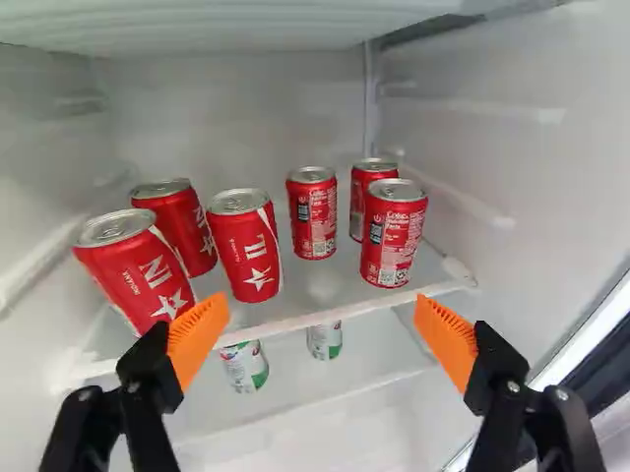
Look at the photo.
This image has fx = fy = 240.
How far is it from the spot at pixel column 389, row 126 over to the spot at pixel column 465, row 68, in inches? 5.7 inches.
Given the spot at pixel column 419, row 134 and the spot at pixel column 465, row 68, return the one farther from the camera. The spot at pixel column 419, row 134.
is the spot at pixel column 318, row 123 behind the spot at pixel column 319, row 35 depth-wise Yes.
